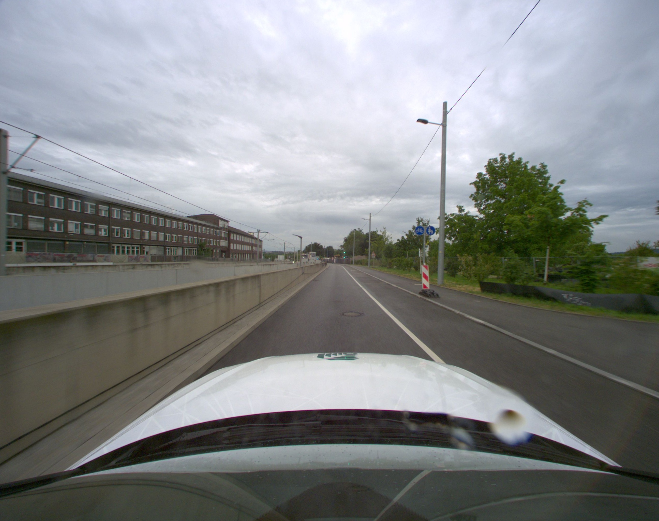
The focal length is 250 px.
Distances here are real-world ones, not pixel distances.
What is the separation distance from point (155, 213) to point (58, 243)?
23.8 meters

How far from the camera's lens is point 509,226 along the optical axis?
15929 mm

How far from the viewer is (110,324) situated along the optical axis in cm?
250

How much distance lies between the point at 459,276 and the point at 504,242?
2633cm

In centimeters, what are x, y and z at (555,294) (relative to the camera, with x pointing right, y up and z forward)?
(741, -118, 825)

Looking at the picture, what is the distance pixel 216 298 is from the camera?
4718mm

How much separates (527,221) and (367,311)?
51.4ft

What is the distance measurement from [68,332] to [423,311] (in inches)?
269

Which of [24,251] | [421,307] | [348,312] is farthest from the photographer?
[24,251]

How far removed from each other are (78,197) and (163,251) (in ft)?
77.1

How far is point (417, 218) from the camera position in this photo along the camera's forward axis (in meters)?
24.3

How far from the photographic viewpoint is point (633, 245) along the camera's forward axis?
65959 mm

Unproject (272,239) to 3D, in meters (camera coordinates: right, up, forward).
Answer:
(-12.56, 4.03, 50.55)

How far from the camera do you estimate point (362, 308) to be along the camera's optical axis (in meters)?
7.54

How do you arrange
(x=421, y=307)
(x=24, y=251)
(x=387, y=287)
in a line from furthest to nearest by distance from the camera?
(x=24, y=251)
(x=387, y=287)
(x=421, y=307)

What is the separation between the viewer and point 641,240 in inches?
2616

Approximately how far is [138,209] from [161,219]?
8.40 m

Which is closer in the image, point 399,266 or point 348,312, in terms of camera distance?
point 348,312

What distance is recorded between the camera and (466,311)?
6645mm

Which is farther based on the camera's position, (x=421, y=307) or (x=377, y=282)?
(x=377, y=282)

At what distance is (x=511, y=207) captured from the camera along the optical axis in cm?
2969

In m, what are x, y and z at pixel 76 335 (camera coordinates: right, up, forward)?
(-2.28, -0.67, 2.19)
